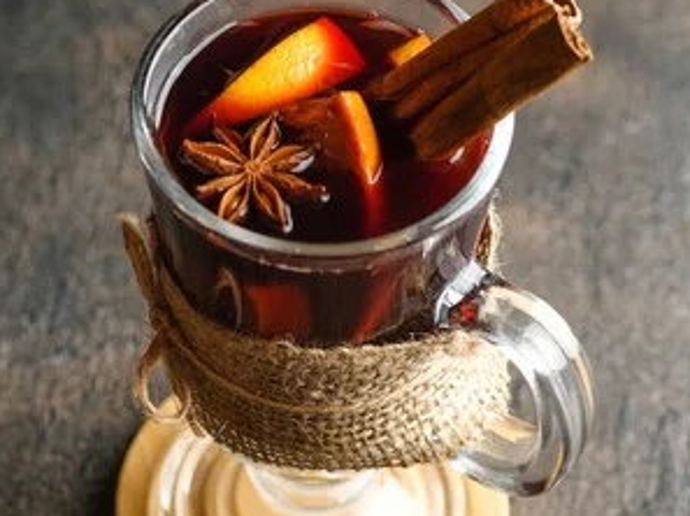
the burlap wrap located at (314,384) width across: 78mm.
the glass mug located at (340,307) camera range: 559mm.
